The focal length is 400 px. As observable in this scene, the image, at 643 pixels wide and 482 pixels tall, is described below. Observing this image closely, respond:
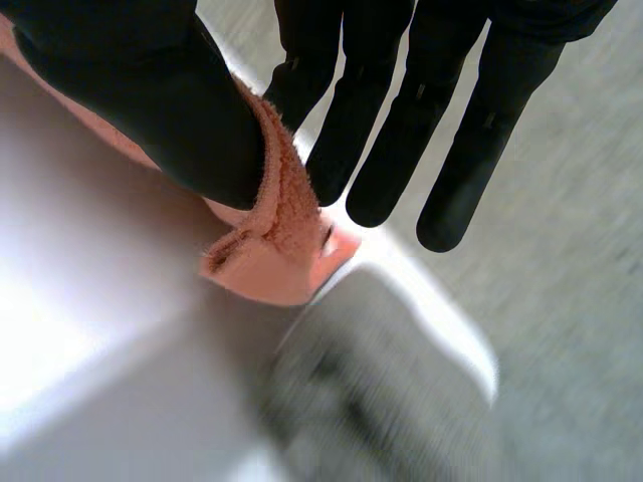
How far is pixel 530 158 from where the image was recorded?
1.657 ft

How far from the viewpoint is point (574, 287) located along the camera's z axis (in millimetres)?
520

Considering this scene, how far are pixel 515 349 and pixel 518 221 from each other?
0.191 m

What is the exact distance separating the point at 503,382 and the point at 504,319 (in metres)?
0.101

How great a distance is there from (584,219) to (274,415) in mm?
472

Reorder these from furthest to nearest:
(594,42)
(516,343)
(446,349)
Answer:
(516,343), (594,42), (446,349)

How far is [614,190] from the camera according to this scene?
0.476m

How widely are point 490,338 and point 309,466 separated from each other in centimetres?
45.8

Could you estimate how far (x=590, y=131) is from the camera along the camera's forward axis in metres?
0.472

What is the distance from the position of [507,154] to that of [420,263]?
195 mm

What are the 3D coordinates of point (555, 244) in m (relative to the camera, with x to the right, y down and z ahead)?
(0.312, 0.009, 0.518)

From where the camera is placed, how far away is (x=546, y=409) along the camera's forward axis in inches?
22.56

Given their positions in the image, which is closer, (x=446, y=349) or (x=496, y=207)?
(x=446, y=349)

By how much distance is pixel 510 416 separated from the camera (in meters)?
0.597

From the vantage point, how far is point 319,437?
8.06 inches

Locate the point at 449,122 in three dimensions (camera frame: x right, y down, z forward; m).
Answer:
(0.178, -0.157, 0.535)

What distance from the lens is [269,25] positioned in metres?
0.609

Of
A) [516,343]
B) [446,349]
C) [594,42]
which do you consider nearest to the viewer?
[446,349]

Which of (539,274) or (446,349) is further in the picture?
(539,274)

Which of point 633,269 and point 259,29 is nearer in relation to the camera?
point 633,269

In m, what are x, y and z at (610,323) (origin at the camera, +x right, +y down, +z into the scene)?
(0.382, 0.113, 0.512)

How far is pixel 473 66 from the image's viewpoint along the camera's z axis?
50.5 cm

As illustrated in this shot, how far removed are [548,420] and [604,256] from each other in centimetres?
25.8
